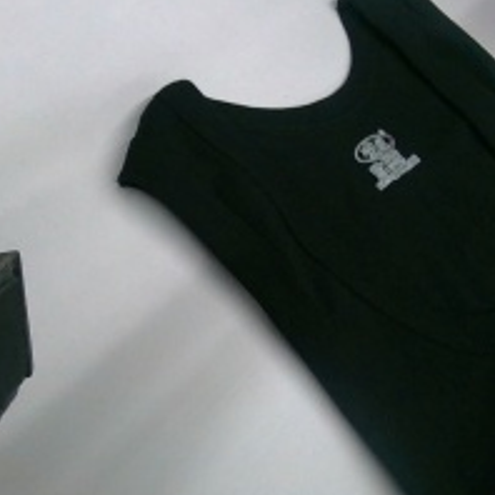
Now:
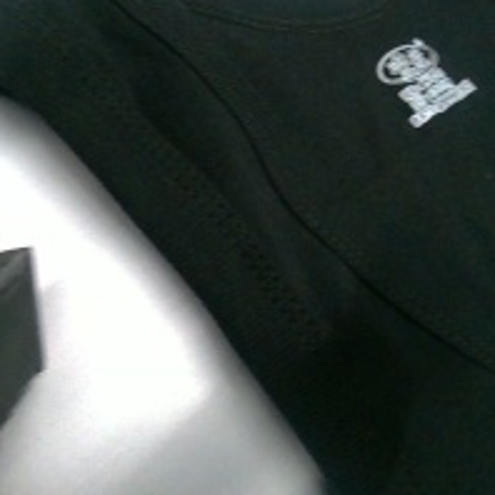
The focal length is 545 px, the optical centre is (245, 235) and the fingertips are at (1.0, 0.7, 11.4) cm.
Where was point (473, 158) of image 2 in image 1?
[417, 208]
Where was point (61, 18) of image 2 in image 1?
[171, 147]
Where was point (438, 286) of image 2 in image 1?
[393, 288]
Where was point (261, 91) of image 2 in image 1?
[282, 177]
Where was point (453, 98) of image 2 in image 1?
[404, 169]
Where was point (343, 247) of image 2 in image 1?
[334, 268]
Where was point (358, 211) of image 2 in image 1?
[343, 245]
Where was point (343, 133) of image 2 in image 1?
[333, 198]
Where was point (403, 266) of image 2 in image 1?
[371, 277]
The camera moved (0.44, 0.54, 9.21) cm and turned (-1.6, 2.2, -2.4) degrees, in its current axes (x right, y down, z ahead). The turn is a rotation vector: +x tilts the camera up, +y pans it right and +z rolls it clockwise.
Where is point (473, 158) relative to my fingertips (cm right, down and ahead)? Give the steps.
Same point in image 1: (417, 208)
Lens distortion: small
With the camera's turn undone = (417, 208) rotated by (1.6, -2.2, 2.4) degrees = (396, 200)
Disparity in x = 396 - 473 = -77 px
Pixels from centre = 396 - 245 = 151 px
Depth = (focal length * move right - pixels from centre * move ahead) / disparity = (545 * 0.44 - 151 * 9.21) / (-77) = (239.8 - 1390.71) / (-77) = -1150.91 / (-77) = 14.9 cm
Right of the camera = (x - centre x) * depth / focal length = (473 - 245) * 14.9 / 545 = 6.2 cm
Down from the camera = (y - centre y) * depth / focal length = (158 - 235) * 14.9 / 545 = -2.1 cm
Offset = (right, down, depth) - fingertips = (6.2, -2.1, 14.9) - (1.0, 0.7, 11.4) = (5.2, -2.8, 3.5) cm
Between the fingers? no
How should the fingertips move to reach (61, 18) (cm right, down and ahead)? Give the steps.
Same point in image 1: (171, 147)
Lens distortion: small
With the camera's turn undone = (171, 147) rotated by (1.6, -2.2, 2.4) degrees = (153, 127)
Disparity in y = 127 - 18 = 109 px
Pixels from centre = 127 - 235 = -108 px
Depth = (focal length * move down - pixels from centre * move ahead) / disparity = (545 * 0.54 - (-108) * 9.21) / 109 = (294.3 - (-994.68)) / 109 = 1288.98 / 109 = 11.8 cm
Right of the camera = (x - centre x) * depth / focal length = (61 - 245) * 11.8 / 545 = -4.0 cm
Down from the camera = (y - centre y) * depth / focal length = (18 - 235) * 11.8 / 545 = -4.7 cm
Offset = (right, down, depth) - fingertips = (-4.0, -4.7, 11.8) - (1.0, 0.7, 11.4) = (-5.0, -5.4, 0.4) cm
Between the fingers? no
